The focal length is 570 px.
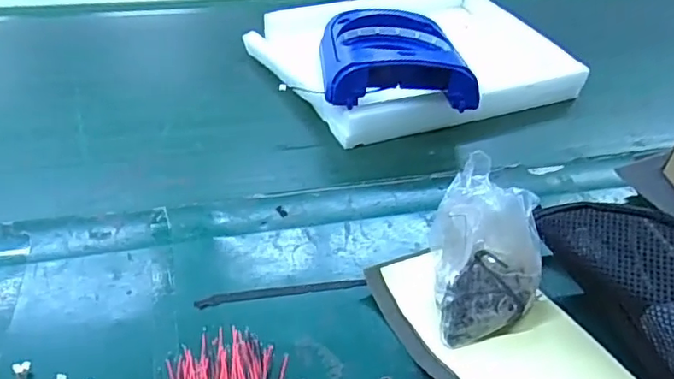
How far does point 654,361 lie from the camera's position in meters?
0.402

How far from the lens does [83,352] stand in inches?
16.41

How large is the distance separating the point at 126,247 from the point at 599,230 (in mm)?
392

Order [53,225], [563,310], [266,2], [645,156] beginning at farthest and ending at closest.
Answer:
[266,2] → [645,156] → [53,225] → [563,310]

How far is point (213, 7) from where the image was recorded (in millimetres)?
912

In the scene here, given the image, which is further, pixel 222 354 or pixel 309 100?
pixel 309 100

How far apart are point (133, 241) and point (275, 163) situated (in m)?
0.184

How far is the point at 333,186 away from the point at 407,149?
0.384 ft

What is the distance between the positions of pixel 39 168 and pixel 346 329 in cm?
36.5

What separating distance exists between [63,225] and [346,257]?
0.850 feet

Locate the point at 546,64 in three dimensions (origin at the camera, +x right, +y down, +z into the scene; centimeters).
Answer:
(27.4, -16.3, 74.2)

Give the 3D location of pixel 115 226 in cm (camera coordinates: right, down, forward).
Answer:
(-20.3, 3.4, 51.9)

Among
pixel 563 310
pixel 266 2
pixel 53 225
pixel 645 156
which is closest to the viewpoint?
pixel 563 310

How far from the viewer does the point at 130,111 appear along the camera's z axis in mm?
677

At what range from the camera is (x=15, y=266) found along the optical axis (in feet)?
1.559

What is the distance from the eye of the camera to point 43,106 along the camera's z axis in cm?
68.1

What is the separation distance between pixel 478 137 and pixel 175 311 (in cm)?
40.5

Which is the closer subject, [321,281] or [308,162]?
[321,281]

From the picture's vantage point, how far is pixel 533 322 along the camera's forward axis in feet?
1.532

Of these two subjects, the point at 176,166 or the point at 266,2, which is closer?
the point at 176,166

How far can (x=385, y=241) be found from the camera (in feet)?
1.729

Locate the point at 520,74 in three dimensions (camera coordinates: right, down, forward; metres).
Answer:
(0.241, -0.151, 0.744)

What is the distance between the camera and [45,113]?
0.665 m
